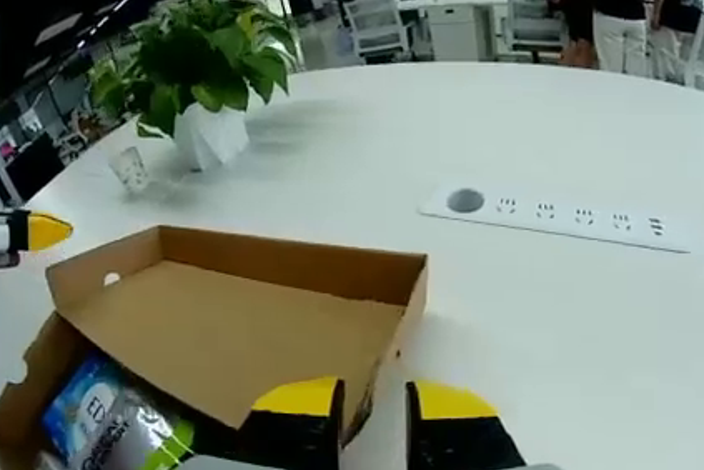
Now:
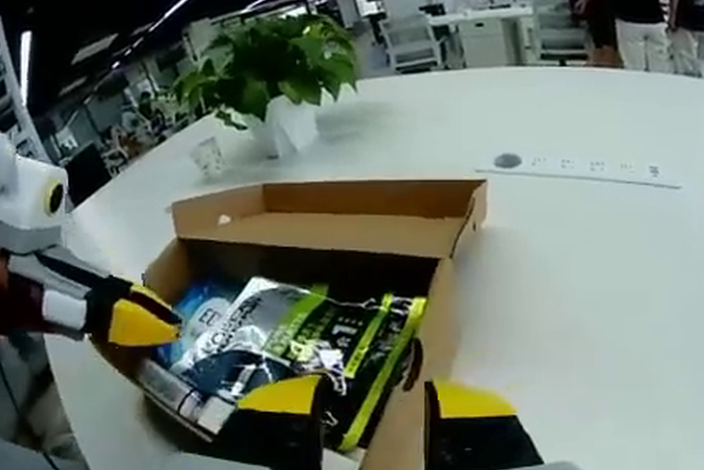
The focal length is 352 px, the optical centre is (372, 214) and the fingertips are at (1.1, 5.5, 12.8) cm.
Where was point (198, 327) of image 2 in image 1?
[87, 420]
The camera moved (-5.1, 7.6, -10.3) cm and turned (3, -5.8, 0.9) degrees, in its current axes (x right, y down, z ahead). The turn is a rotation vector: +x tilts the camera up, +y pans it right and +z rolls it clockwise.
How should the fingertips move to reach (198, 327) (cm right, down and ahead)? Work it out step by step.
In image 1: (87, 420)
Lens distortion: too large to triangulate
Depth by eye ≈ 30.7 cm
Right of the camera ≈ -17.3 cm
Down from the camera ≈ 11.2 cm
From the fingertips = (right, down, depth) - fingertips = (-17.3, 11.2, 30.7) - (1.1, 5.5, 12.8) = (-18.4, 5.7, 17.9) cm
Between the fingers? no
